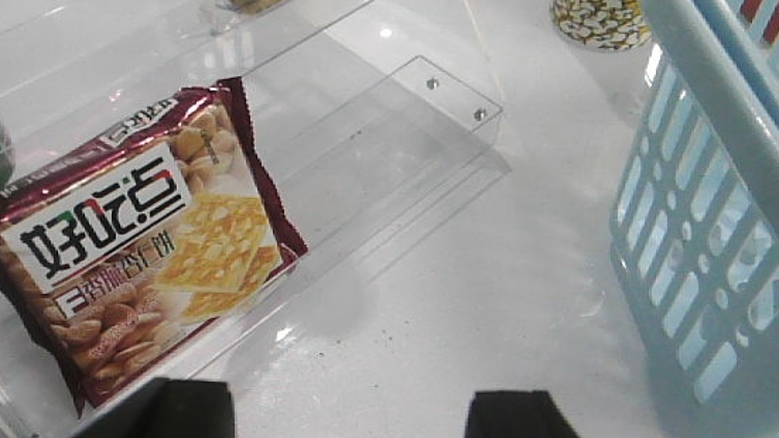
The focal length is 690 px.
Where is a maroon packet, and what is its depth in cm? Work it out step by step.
Position in the image: (146, 233)
Edges: (22, 315), (255, 153)
Size in the image = √((255 - 22)² + (315 - 153)²) = 284 px
Physical size ≈ 13.5 cm
Distance = focal length · physical size / size in the image = 690 · 13.5 / 284 = 32.8 cm
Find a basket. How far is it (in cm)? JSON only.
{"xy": [711, 212], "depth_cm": 30.6}
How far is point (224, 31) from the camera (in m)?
0.368
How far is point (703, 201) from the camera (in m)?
0.313
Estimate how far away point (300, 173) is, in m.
0.474
